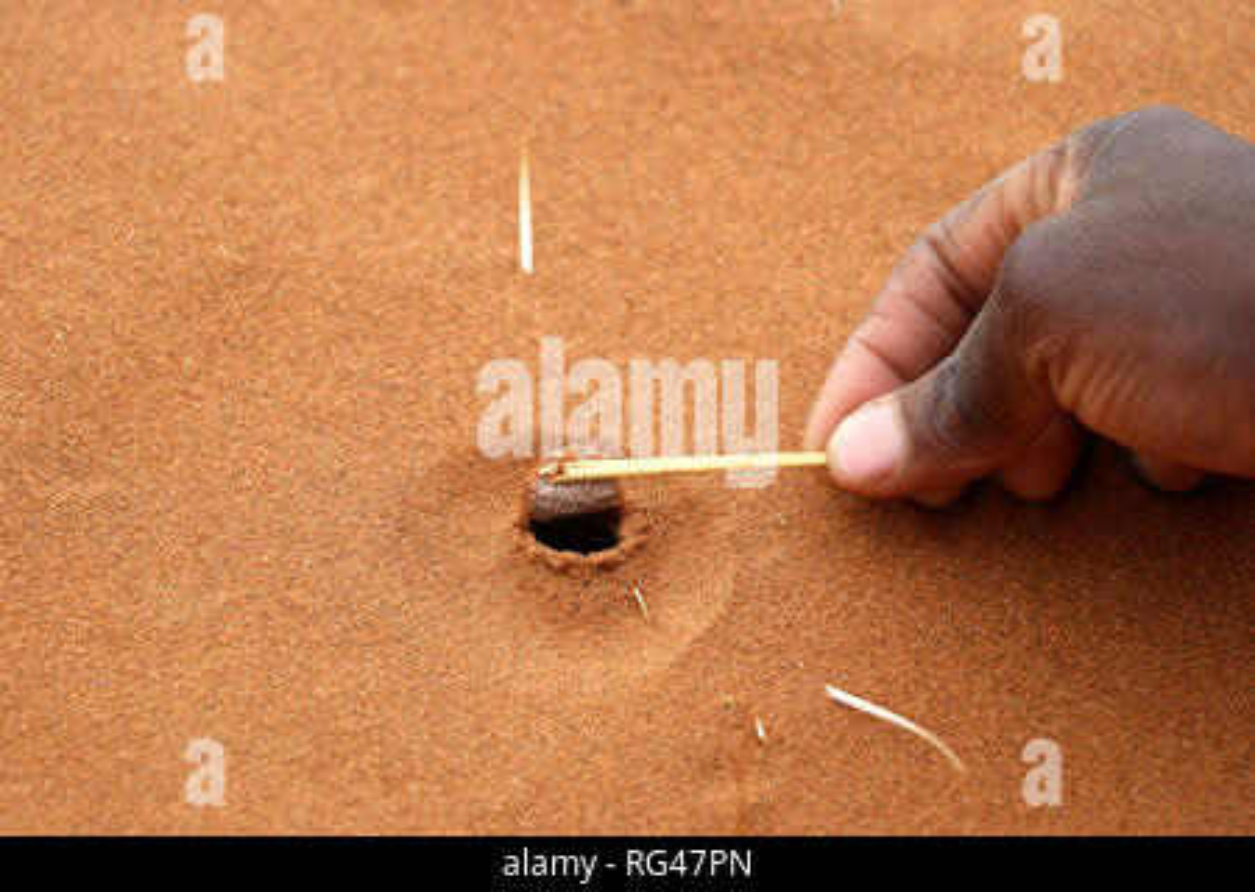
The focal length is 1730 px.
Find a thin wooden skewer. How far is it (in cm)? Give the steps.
Location: (679, 464)
Endpoints: (542, 472), (826, 458)
Apparent size = √((826 − 542)² + (472 − 458)²) = 284 px
Real size ≈ 5.8 cm
Distance from the camera = focal length × real size / apparent size = 1730 × 5.8 / 284 = 35.3 cm
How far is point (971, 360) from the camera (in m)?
0.33
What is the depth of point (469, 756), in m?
0.33
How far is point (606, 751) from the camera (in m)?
0.33
